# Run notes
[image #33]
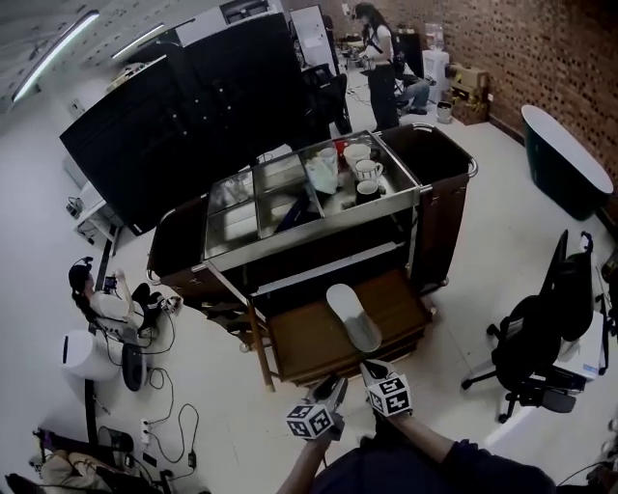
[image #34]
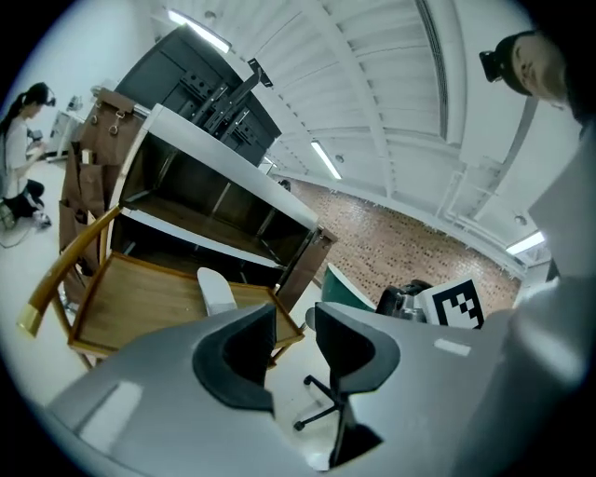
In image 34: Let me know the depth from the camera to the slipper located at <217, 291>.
0.40m
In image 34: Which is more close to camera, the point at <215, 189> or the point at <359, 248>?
The point at <215, 189>
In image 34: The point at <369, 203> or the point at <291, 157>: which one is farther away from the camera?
The point at <291, 157>
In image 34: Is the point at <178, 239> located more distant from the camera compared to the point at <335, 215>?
No
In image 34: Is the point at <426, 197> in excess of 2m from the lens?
Yes
